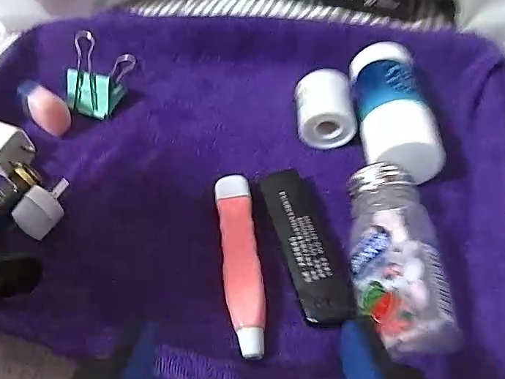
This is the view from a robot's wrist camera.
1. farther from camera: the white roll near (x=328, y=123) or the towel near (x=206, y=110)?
The towel
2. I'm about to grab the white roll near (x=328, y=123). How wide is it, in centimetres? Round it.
3 centimetres
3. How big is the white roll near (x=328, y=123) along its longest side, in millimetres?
43 millimetres
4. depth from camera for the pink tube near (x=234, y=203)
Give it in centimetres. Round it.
21 centimetres
